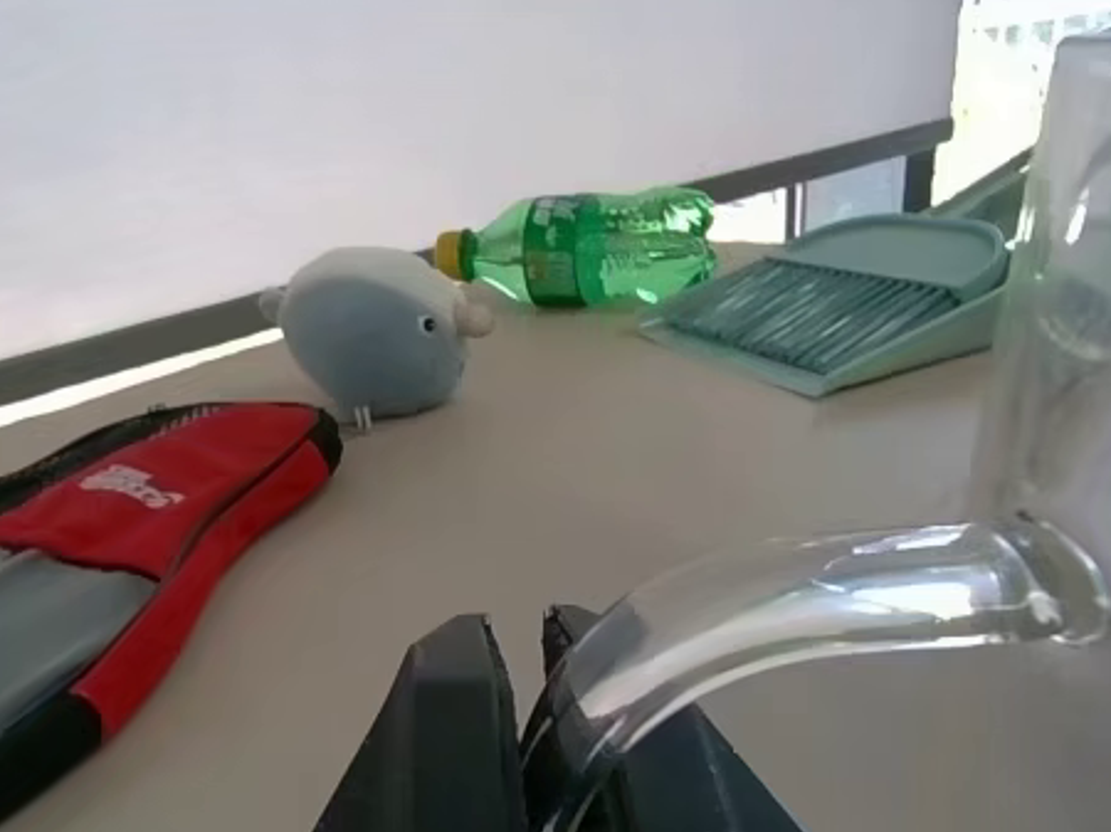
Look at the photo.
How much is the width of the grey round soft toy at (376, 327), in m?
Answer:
It's about 0.074 m across.
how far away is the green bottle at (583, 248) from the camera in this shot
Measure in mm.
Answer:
Maybe 549 mm.
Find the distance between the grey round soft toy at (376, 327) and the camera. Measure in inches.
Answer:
Maybe 16.1 in.
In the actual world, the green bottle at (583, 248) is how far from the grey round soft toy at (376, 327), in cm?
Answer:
Around 19.4 cm, point to point.
